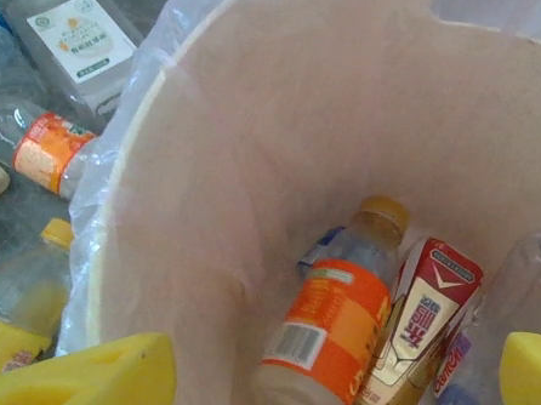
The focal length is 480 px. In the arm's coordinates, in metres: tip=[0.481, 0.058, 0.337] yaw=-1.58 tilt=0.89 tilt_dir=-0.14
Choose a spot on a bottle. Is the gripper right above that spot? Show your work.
Bottle: at (5, 328)
Going straight down, the gripper lands at: (275, 385)
Error right in the picture ~ -0.186 m
Error up in the picture ~ 0.034 m
Picture right, in the arm's axes = (cos(yaw), sin(yaw)) = (cos(-1.58), sin(-1.58)) = (-0.009, -1.000)
Picture up, in the arm's axes = (-sin(yaw), cos(yaw)) = (1.000, -0.009)
Move = error right * picture right + error up * picture up = -0.186 * (-0.009, -1.000) + 0.034 * (1.000, -0.009) = (0.036, 0.186) m
Target = tip + move = (0.481, 0.058) + (0.036, 0.186) = (0.517, 0.244) m
Distance to move = sqrt(0.036**2 + 0.186**2) = 0.189 m
Lined up (within 0.02 m)? 0.189 >= 0.02, so no
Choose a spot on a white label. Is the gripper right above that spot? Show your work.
White label: at (83, 36)
Going straight down, the gripper lands at: (275, 385)
Error right in the picture ~ -0.188 m
Error up in the picture ~ 0.284 m
Picture right, in the arm's axes = (cos(yaw), sin(yaw)) = (cos(-1.58), sin(-1.58)) = (-0.009, -1.000)
Picture up, in the arm's axes = (-sin(yaw), cos(yaw)) = (1.000, -0.009)
Move = error right * picture right + error up * picture up = -0.188 * (-0.009, -1.000) + 0.284 * (1.000, -0.009) = (0.286, 0.185) m
Target = tip + move = (0.481, 0.058) + (0.286, 0.185) = (0.767, 0.243) m
Distance to move = sqrt(0.286**2 + 0.185**2) = 0.341 m
Lined up (within 0.02 m)? 0.341 >= 0.02, so no
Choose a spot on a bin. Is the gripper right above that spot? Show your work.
Bin: at (328, 85)
Going straight down, the gripper lands at: (275, 385)
Error right in the picture ~ 0.010 m
Error up in the picture ~ 0.128 m
Picture right, in the arm's axes = (cos(yaw), sin(yaw)) = (cos(-1.58), sin(-1.58)) = (-0.009, -1.000)
Picture up, in the arm's axes = (-sin(yaw), cos(yaw)) = (1.000, -0.009)
Move = error right * picture right + error up * picture up = 0.010 * (-0.009, -1.000) + 0.128 * (1.000, -0.009) = (0.128, -0.011) m
Target = tip + move = (0.481, 0.058) + (0.128, -0.011) = (0.609, 0.047) m
Distance to move = sqrt(0.128**2 + (-0.011)**2) = 0.128 m
Lined up (within 0.02 m)? 0.128 >= 0.02, so no
